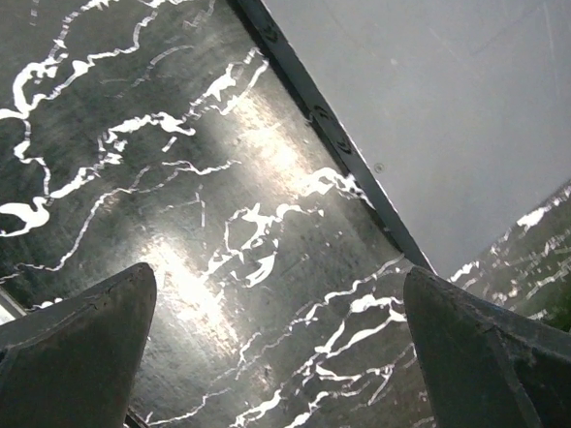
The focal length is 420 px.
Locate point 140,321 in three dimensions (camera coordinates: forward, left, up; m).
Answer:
(0.133, 0.047, -0.034)

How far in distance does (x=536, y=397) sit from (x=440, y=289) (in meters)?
0.048

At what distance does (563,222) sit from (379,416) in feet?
0.769

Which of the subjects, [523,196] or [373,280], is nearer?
[523,196]

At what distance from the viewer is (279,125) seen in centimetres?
27.4

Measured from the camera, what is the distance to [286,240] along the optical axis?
0.296 meters

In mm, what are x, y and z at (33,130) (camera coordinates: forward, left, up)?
(237, 143, 48)

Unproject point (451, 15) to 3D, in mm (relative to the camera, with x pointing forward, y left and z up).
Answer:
(239, -94, 113)

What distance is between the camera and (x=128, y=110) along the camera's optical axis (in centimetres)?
24.8

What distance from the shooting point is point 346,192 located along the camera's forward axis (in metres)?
0.299

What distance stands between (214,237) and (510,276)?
0.848 ft

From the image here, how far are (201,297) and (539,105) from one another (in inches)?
10.17

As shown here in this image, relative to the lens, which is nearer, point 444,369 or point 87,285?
point 444,369

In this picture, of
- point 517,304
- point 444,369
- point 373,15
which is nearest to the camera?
point 444,369

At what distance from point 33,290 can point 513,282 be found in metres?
0.373

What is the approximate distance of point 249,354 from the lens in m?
0.313

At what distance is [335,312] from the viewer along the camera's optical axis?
323 millimetres

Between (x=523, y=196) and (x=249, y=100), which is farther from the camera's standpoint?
(x=523, y=196)

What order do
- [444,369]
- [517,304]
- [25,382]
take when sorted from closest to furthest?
[25,382], [444,369], [517,304]

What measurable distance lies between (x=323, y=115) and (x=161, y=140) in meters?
0.100

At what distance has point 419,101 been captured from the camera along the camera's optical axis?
0.248 m

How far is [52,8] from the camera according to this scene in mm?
225

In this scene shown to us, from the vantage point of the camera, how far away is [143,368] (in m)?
0.293
